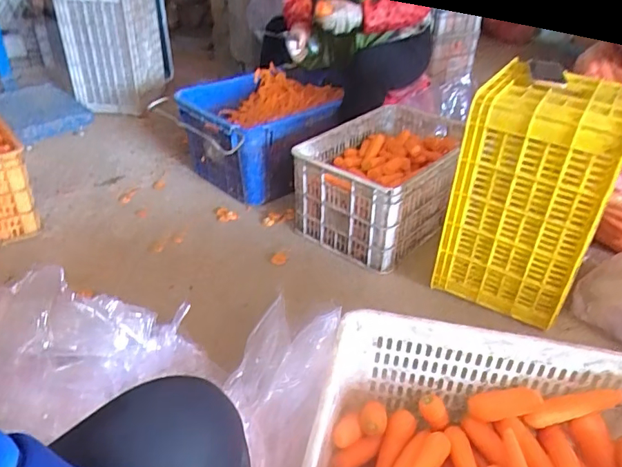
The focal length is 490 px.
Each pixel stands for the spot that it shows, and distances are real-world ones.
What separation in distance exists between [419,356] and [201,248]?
0.76 m

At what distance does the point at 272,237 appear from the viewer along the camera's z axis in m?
1.45

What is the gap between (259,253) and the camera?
1344 millimetres

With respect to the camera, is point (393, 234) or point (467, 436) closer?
point (467, 436)

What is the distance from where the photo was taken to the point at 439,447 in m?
0.79

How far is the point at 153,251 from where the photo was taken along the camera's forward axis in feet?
4.57

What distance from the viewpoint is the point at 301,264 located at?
4.580ft

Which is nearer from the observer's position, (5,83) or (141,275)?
(141,275)

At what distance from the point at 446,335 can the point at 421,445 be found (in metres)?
0.19

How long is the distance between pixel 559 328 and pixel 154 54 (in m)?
1.77

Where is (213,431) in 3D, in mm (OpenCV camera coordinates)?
(-88, 180, 449)

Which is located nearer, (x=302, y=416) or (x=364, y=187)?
(x=302, y=416)

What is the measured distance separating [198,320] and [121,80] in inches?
54.71

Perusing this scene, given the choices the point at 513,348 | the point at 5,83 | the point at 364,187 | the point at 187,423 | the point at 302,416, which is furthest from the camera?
the point at 5,83

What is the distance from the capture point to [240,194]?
1.54 m

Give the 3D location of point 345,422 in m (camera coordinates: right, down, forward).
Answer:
(0.060, 0.326, 0.849)

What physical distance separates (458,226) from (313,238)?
0.44 m

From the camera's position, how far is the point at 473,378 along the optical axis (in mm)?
821

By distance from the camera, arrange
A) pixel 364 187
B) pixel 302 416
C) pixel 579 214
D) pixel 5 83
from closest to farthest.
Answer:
pixel 302 416
pixel 579 214
pixel 364 187
pixel 5 83

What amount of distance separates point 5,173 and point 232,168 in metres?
0.61

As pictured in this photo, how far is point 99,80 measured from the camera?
7.405ft

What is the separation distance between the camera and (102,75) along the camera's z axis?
86.40 inches

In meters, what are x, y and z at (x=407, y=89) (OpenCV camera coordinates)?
(0.339, -0.505, 1.724)
